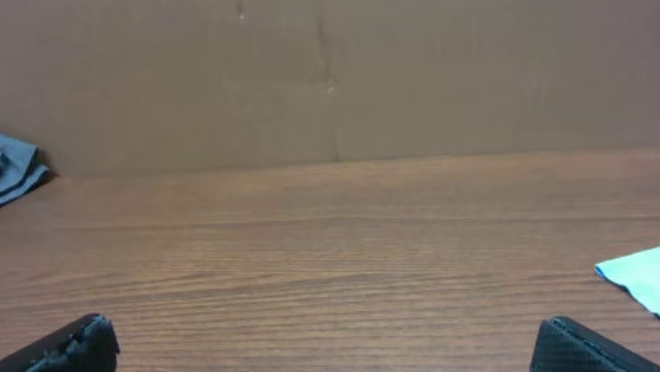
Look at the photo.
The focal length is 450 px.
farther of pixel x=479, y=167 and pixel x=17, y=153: pixel x=17, y=153
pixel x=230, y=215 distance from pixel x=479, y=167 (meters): 0.320
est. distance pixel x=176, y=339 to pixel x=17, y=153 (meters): 0.513
